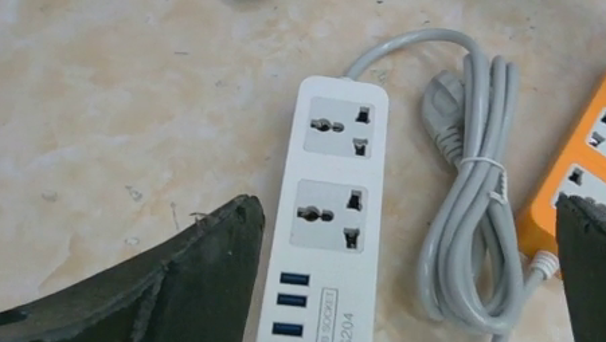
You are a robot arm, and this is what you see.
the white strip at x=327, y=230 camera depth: 0.27 meters
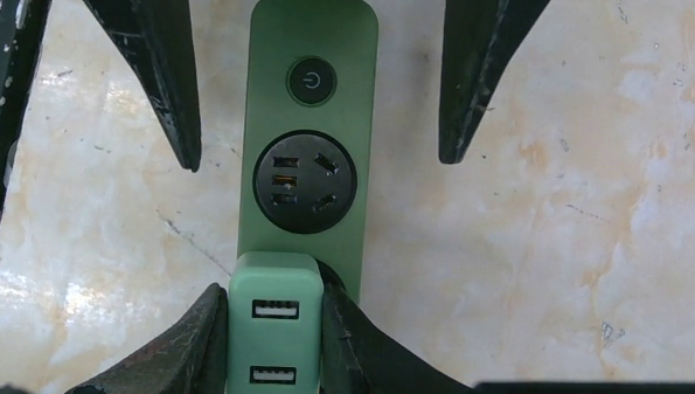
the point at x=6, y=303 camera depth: 0.19 meters
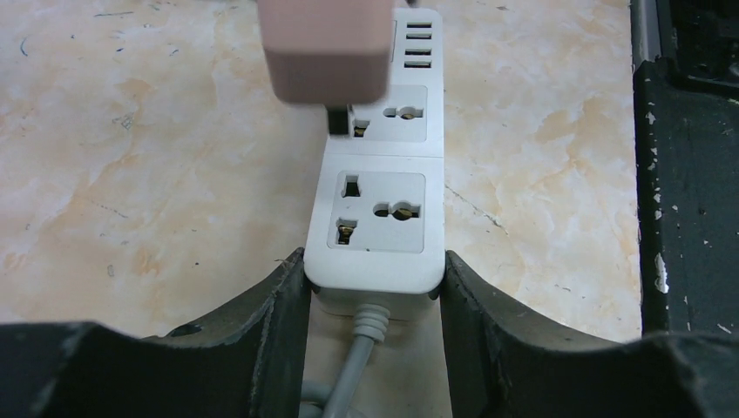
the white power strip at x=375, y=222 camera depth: 0.13 meters
